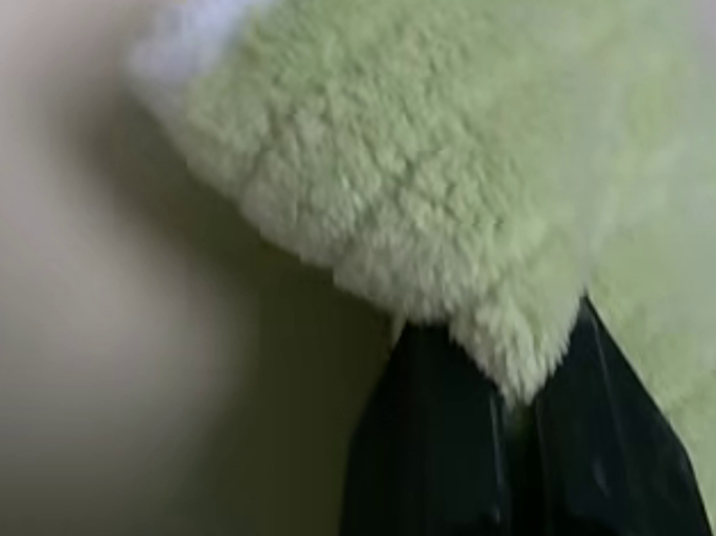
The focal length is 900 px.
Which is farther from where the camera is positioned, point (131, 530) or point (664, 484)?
point (131, 530)

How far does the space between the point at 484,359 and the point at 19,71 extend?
0.102 metres

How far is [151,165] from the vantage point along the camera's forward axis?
161 millimetres

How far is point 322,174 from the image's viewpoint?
0.097 metres

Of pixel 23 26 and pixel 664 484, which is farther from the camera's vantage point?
pixel 23 26

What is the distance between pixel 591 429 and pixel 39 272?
94mm

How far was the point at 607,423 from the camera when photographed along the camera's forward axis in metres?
0.085

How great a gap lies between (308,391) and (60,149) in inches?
2.36

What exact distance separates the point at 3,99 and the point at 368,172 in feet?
0.266

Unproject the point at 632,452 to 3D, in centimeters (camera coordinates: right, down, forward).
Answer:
(2.5, 1.7, 8.2)

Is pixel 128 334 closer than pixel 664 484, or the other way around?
pixel 664 484

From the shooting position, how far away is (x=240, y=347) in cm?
15.9

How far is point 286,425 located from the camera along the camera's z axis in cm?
15.9

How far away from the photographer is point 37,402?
0.448ft

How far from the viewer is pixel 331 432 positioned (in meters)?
0.164

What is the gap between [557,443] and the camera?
83 millimetres

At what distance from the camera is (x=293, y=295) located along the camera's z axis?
0.553ft

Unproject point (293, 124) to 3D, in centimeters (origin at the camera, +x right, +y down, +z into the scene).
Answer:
(-0.7, -1.6, 9.8)

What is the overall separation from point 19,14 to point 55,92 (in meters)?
0.015

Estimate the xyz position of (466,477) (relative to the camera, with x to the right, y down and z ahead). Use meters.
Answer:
(0.010, 0.018, 0.081)

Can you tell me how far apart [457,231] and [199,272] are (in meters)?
0.077
